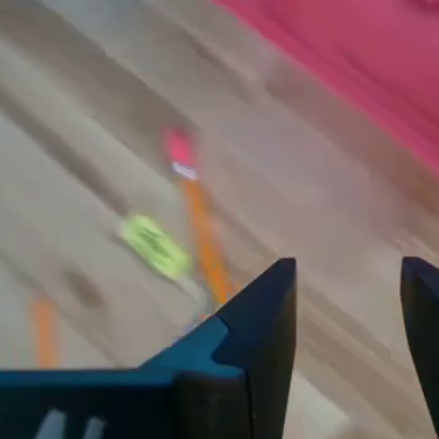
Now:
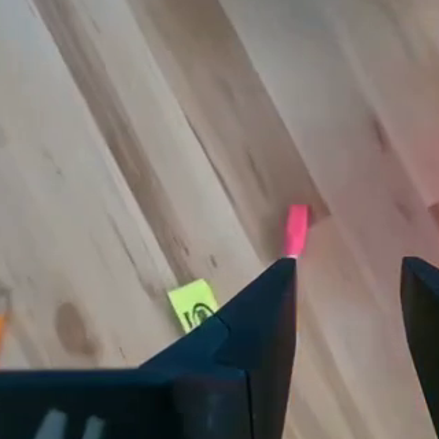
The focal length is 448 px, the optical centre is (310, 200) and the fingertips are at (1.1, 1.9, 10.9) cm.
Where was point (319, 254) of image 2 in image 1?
[211, 165]
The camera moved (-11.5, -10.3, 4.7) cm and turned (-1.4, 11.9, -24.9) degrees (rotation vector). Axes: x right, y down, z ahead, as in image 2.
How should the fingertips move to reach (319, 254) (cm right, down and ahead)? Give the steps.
Same point in image 1: (211, 165)
Lens distortion: small
Corrected for the turn = (211, 165) rotated by (1.4, -11.9, 24.9) degrees = (139, 90)
Shift in x = 139 - 319 = -180 px
Pixels from centre = 139 - 310 = -171 px
Depth = (focal length * move right - pixels from centre * move ahead) / shift = (448 * (-11.5) - (-171) * 4.7) / (-180) = (-5152 - (-803.7)) / (-180) = -4348.3 / (-180) = 24.2 cm
Right of the camera = (x - centre x) * depth / focal length = (319 - 310) * 24.2 / 448 = 0.5 cm
Down from the camera = (y - centre y) * depth / focal length = (254 - 200) * 24.2 / 448 = 2.9 cm
From the fingertips = (right, down, depth) - fingertips = (0.5, 2.9, 24.2) - (1.1, 1.9, 10.9) = (-0.6, 1.0, 13.3) cm
Would the fingertips close on that exact spot? no
